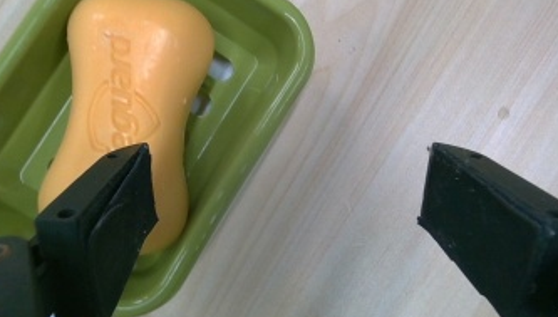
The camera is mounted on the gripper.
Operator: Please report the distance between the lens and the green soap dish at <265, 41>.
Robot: around 15 cm
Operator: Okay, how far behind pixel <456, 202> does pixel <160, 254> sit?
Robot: around 4 cm
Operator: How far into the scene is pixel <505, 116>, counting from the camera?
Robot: around 19 cm
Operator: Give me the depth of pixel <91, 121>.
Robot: around 11 cm
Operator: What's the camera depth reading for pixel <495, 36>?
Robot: around 19 cm
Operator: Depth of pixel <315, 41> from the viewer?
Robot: around 17 cm
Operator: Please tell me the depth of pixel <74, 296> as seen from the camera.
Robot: around 6 cm
